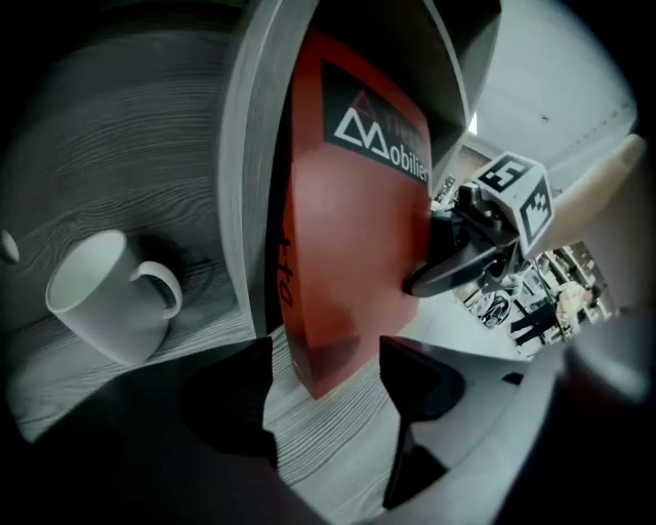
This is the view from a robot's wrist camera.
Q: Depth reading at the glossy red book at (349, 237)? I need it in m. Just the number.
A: 0.085
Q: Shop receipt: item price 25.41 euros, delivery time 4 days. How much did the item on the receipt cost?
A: 25.41 euros
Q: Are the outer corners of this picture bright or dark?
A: Dark
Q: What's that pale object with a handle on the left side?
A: A white mug
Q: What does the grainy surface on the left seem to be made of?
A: It looks like wood, with a visible grain.
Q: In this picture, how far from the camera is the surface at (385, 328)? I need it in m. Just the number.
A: 0.143
